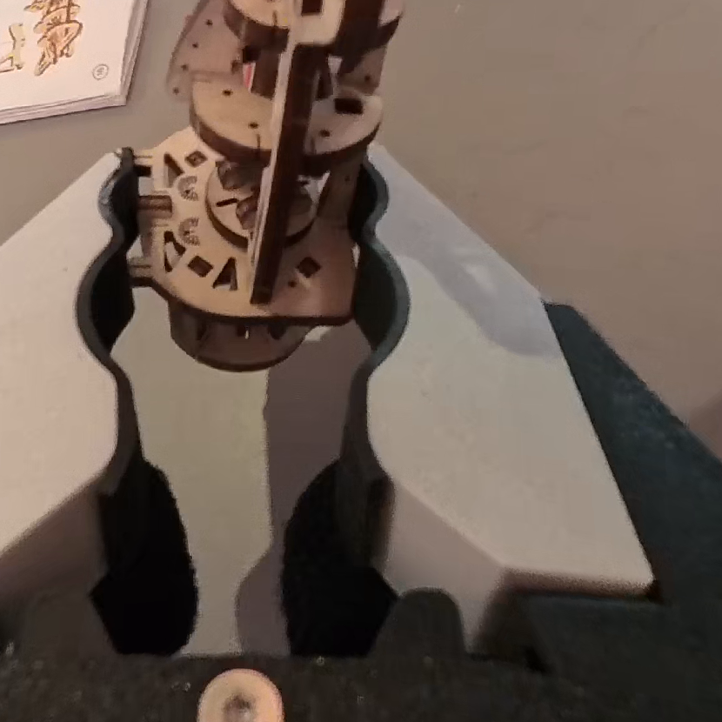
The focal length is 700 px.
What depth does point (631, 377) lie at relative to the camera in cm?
9.1

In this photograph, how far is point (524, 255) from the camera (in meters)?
0.189

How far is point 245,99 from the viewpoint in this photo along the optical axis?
0.092 metres

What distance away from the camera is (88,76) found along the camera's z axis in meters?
0.231

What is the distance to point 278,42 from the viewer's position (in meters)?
0.082

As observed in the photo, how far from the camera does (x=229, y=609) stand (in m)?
0.171
